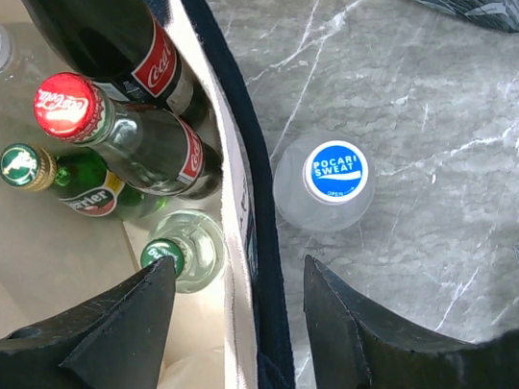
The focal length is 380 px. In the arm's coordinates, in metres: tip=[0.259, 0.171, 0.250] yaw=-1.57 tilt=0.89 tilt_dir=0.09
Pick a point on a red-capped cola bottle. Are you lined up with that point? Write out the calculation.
Red-capped cola bottle: at (107, 35)
Spot straight below the gripper: (236, 266)
Offset right in the picture: about -0.076 m
Offset up in the picture: about 0.116 m
Picture right, in the arm's axes = (cos(yaw), sin(yaw)) = (cos(-1.57), sin(-1.57)) = (0.001, -1.000)
Picture up, in the arm's axes = (-sin(yaw), cos(yaw)) = (1.000, 0.001)
Move = offset right * picture right + offset up * picture up = -0.076 * (0.001, -1.000) + 0.116 * (1.000, 0.001) = (0.116, 0.076) m
Goal = tip + move = (0.259, 0.171) + (0.116, 0.076) = (0.375, 0.247) m
Length of the move = sqrt(0.116^2 + 0.076^2) = 0.139 m
Lined up (within 0.02 m)? 0.139 >= 0.02, so no
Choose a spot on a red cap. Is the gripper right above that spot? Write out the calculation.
Red cap: at (68, 106)
Spot straight below the gripper: (236, 266)
Offset right in the picture: about -0.067 m
Offset up in the picture: about 0.063 m
Picture right, in the arm's axes = (cos(yaw), sin(yaw)) = (cos(-1.57), sin(-1.57)) = (0.001, -1.000)
Picture up, in the arm's axes = (-sin(yaw), cos(yaw)) = (1.000, 0.001)
Move = offset right * picture right + offset up * picture up = -0.067 * (0.001, -1.000) + 0.063 * (1.000, 0.001) = (0.063, 0.067) m
Goal = tip + move = (0.259, 0.171) + (0.063, 0.067) = (0.322, 0.238) m
Length of the move = sqrt(0.063^2 + 0.067^2) = 0.092 m
Lined up (within 0.02 m)? 0.092 >= 0.02, so no
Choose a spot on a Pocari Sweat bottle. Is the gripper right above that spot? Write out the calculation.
Pocari Sweat bottle: at (325, 174)
Spot straight below the gripper: (236, 266)
Offset right in the picture: about 0.037 m
Offset up in the picture: about 0.041 m
Picture right, in the arm's axes = (cos(yaw), sin(yaw)) = (cos(-1.57), sin(-1.57)) = (0.001, -1.000)
Picture up, in the arm's axes = (-sin(yaw), cos(yaw)) = (1.000, 0.001)
Move = offset right * picture right + offset up * picture up = 0.037 * (0.001, -1.000) + 0.041 * (1.000, 0.001) = (0.041, -0.037) m
Goal = tip + move = (0.259, 0.171) + (0.041, -0.037) = (0.300, 0.134) m
Length of the move = sqrt(0.041^2 + (-0.037)^2) = 0.055 m
Lined up (within 0.02 m)? 0.055 >= 0.02, so no
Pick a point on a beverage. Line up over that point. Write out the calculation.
Beverage: at (148, 147)
Spot straight below the gripper: (236, 266)
Offset right in the picture: about -0.057 m
Offset up in the picture: about 0.058 m
Picture right, in the arm's axes = (cos(yaw), sin(yaw)) = (cos(-1.57), sin(-1.57)) = (0.001, -1.000)
Picture up, in the arm's axes = (-sin(yaw), cos(yaw)) = (1.000, 0.001)
Move = offset right * picture right + offset up * picture up = -0.057 * (0.001, -1.000) + 0.058 * (1.000, 0.001) = (0.058, 0.057) m
Goal = tip + move = (0.259, 0.171) + (0.058, 0.057) = (0.317, 0.228) m
Length of the move = sqrt(0.058^2 + 0.057^2) = 0.081 m
Lined up before moving (within 0.02 m)? 0.081 >= 0.02, so no
